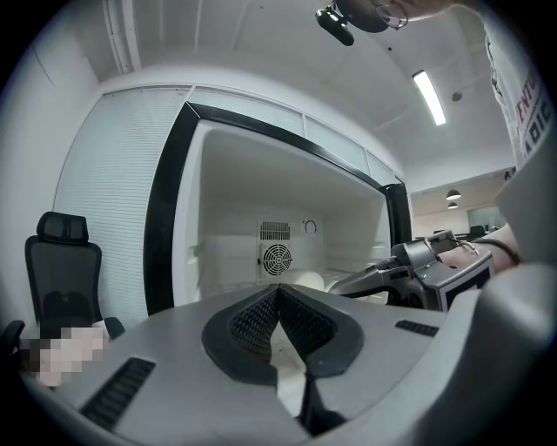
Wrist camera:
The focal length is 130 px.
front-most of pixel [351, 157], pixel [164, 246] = pixel [164, 246]
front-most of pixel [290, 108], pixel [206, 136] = pixel [206, 136]
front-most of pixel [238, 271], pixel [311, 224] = pixel [238, 271]
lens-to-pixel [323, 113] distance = 128.9 cm
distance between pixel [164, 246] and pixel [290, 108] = 153.5 cm
